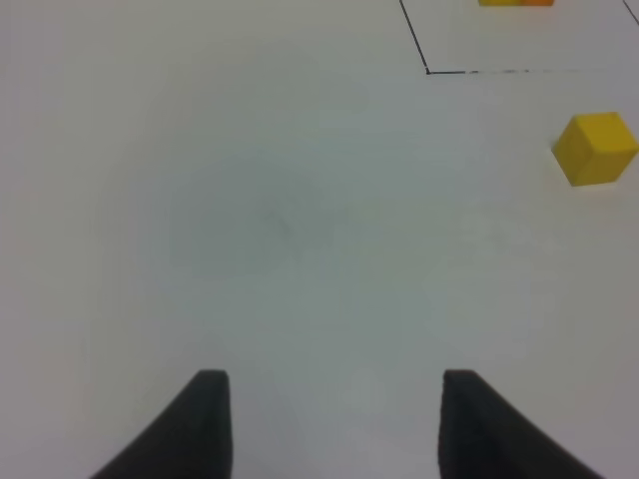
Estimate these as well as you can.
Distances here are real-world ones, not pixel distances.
Straight-line distance, pixel x=221, y=52 to pixel x=154, y=50: 6 centimeters.
The scene depth at pixel x=319, y=325 is 38 centimeters.
The distance separating pixel x=413, y=110 and pixel x=258, y=354 is roughly 26 centimeters.
As far as I can tell, pixel x=309, y=284 is 40 centimeters from the camera.
Along the camera's viewing axis, pixel x=413, y=110 is 51 centimeters out.
